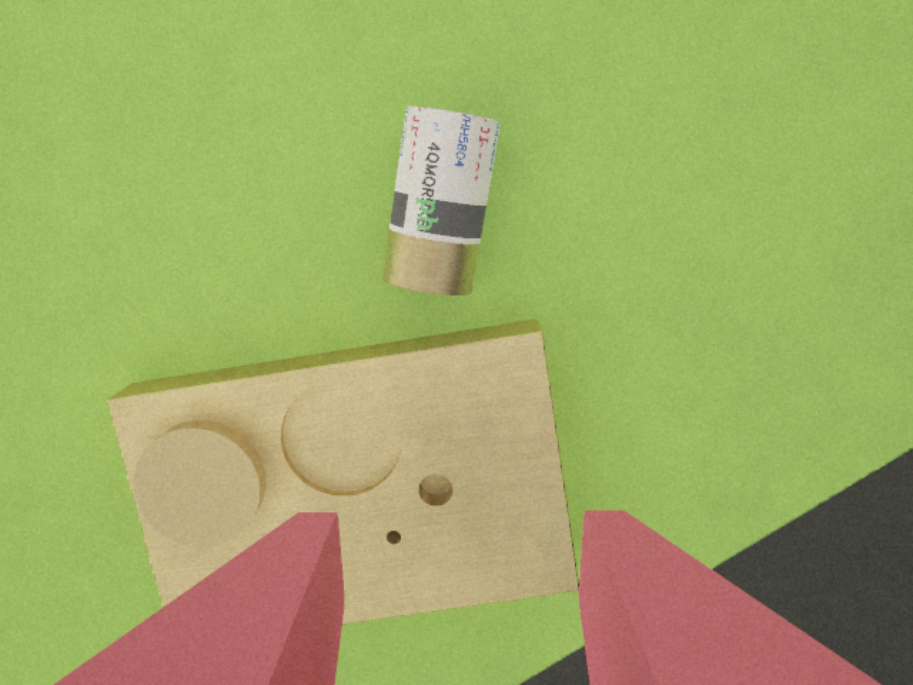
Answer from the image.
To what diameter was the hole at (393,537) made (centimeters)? 0.6
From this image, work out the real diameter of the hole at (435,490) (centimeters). 1.3
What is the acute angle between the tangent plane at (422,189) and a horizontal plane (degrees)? 22
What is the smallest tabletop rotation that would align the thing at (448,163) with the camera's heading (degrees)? 6
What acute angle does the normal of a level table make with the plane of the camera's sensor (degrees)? 77
